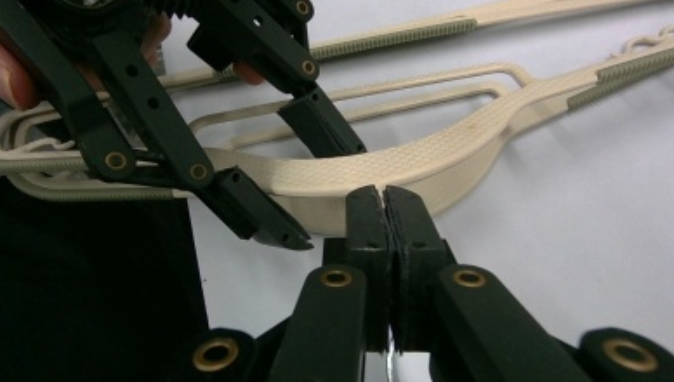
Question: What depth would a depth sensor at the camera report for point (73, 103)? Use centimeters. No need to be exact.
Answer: 10

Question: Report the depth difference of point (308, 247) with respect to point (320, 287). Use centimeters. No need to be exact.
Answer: 6

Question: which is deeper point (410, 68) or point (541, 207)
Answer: point (410, 68)

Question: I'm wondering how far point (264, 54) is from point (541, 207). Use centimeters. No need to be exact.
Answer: 13

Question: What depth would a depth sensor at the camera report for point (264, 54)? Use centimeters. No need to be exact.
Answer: 14

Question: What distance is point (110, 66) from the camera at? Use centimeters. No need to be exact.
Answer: 11

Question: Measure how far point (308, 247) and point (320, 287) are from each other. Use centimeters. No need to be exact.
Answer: 7

